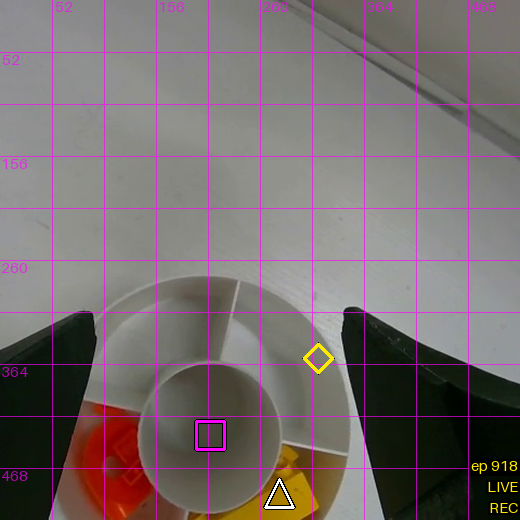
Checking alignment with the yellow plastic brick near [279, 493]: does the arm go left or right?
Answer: I'm going with right.
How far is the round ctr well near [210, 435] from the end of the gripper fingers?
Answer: Close to 0.149 m.
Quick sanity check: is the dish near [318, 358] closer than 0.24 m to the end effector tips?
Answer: yes
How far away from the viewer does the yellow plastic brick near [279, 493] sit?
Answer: Around 0.206 m.
